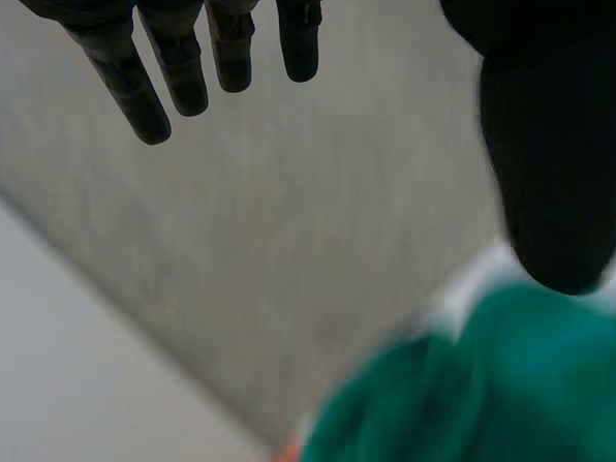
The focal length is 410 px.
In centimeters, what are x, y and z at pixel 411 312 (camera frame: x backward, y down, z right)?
(-58.7, 11.9, 15.1)

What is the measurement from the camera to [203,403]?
0.566 metres

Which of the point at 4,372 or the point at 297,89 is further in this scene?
the point at 297,89

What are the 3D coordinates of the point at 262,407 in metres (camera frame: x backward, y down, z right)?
(-0.581, 0.254, -0.066)

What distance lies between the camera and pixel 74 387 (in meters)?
0.449

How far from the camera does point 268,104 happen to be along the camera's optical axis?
1.788 ft

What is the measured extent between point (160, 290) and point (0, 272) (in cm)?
18.0

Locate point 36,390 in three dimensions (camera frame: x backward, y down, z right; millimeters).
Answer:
(-421, 166, -282)

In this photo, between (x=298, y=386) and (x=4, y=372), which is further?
(x=298, y=386)

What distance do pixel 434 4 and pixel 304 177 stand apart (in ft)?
0.975

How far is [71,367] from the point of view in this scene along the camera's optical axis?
0.461m

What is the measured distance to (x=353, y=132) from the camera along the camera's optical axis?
0.558 metres

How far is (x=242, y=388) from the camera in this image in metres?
0.576

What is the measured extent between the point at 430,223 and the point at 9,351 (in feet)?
1.737

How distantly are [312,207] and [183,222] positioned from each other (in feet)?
0.578

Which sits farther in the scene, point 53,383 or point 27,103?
point 27,103

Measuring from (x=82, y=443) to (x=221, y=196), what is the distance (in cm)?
32.0

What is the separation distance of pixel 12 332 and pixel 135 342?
0.145m

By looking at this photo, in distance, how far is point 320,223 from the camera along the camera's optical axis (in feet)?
1.854

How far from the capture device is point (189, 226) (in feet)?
1.805

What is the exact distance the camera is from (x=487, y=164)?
579 mm
